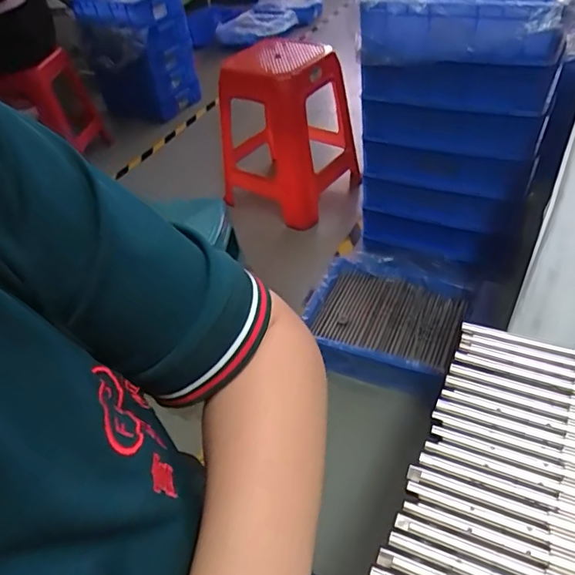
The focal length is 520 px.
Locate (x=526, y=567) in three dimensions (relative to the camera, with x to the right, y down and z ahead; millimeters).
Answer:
(117, 137, 256)

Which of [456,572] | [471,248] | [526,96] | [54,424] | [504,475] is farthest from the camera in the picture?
[471,248]

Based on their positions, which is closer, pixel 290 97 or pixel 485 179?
pixel 485 179

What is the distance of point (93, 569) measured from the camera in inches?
7.70

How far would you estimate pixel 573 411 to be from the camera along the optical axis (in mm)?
314

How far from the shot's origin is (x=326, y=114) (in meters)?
2.34

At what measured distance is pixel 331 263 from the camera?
146.1cm

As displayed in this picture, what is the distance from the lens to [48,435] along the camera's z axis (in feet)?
0.63

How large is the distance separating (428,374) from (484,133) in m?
0.54

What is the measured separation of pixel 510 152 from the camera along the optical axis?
115.2cm

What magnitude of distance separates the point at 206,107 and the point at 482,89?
173.9cm

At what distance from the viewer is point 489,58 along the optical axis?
105.1 cm

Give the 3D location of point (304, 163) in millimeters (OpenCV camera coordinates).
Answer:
(54, -401, 1698)

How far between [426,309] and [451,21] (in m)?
0.62

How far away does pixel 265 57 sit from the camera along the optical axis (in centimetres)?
169.9

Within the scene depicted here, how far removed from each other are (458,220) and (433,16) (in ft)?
1.53

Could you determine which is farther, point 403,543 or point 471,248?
point 471,248

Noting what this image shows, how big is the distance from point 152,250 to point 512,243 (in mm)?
1162

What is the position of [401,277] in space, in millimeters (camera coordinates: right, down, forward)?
(291, -27, 1340)

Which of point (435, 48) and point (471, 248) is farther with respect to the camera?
point (471, 248)

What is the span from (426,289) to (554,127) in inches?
19.59

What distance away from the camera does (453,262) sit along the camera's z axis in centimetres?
139.7

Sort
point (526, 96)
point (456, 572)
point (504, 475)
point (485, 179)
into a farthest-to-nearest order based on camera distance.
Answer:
1. point (485, 179)
2. point (526, 96)
3. point (504, 475)
4. point (456, 572)
